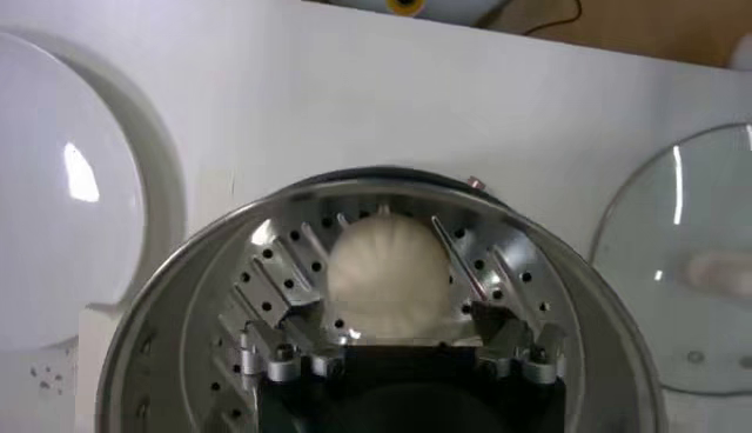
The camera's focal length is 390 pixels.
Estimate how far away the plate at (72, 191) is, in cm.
40.5
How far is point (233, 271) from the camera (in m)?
0.256
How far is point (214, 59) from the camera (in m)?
0.374
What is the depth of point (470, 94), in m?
0.378
